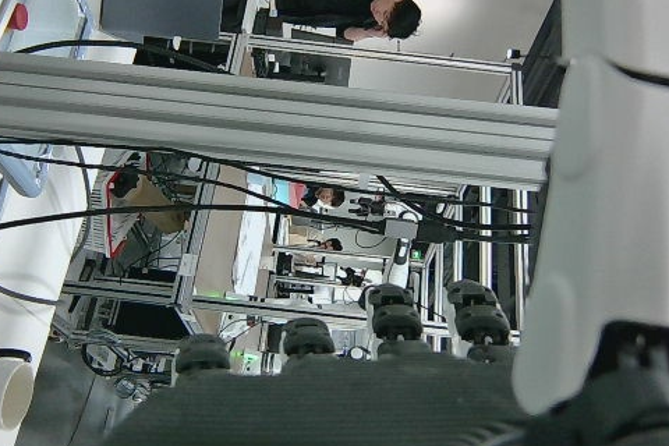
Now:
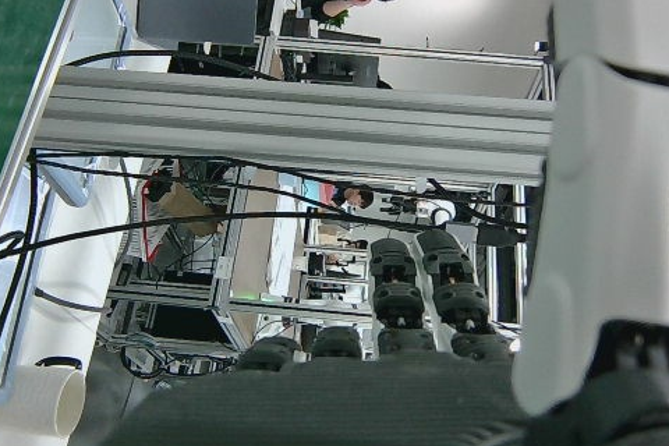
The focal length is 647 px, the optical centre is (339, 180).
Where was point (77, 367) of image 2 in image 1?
[26, 359]
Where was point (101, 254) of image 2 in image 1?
[56, 246]
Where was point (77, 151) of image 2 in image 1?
[20, 138]
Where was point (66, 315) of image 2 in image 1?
[17, 307]
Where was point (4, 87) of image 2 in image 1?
out of view
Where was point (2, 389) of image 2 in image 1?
out of view
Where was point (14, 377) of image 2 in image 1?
out of view
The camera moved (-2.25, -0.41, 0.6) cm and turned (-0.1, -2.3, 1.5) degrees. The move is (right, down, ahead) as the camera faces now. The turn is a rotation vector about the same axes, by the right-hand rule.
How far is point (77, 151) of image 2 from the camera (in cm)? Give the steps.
Same point in image 1: (20, 138)
Lens distortion: small
Corrected for the turn = (20, 138) rotated by (0.1, 2.3, -1.5) degrees = (51, 146)
Disparity in x = 51 − 77 = -26 px
Pixels from centre = 51 − 339 = -288 px
Depth = (focal length × move right − pixels from centre × move ahead) / disparity = (647 × (-2.25) − (-288) × 0.6) / (-26) = (-1455.75 − (-172.8)) / (-26) = -1282.95 / (-26) = 49.3 cm
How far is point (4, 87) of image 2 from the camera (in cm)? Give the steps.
Same point in image 1: out of view, so can't triangulate
Depth ≈ 30.8 cm
